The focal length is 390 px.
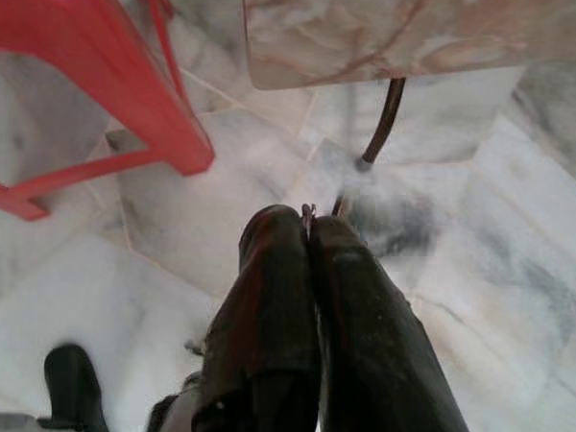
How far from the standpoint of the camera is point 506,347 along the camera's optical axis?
68.3 cm

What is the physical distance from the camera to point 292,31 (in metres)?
0.323

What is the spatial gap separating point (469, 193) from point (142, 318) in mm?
611

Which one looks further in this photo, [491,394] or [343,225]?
[491,394]

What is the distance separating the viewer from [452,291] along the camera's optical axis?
0.684 m

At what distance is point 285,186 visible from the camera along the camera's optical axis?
0.674 m

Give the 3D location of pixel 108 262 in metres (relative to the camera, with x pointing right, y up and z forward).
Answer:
(-0.298, -0.077, 0.636)

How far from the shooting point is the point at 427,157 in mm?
704

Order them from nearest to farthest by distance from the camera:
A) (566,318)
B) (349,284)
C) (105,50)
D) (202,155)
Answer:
(349,284) → (105,50) → (202,155) → (566,318)

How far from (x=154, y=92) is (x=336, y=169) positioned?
36.2cm

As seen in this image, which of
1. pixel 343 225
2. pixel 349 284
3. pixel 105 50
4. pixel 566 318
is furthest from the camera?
pixel 566 318

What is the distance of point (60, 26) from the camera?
0.865 feet

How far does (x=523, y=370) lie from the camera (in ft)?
2.237

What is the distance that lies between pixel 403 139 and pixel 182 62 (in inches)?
16.65

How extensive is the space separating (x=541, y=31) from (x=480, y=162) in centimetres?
35.5

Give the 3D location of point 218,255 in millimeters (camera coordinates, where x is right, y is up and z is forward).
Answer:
(-118, -67, 651)

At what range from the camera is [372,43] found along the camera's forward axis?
14.19 inches

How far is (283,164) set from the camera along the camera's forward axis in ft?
2.225

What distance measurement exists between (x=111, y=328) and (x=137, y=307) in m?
0.052

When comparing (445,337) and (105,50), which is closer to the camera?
(105,50)

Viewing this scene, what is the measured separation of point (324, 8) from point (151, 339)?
553 mm

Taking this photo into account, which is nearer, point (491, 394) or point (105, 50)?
point (105, 50)

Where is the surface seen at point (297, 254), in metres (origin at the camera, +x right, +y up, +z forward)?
(0.002, -0.007, 0.072)
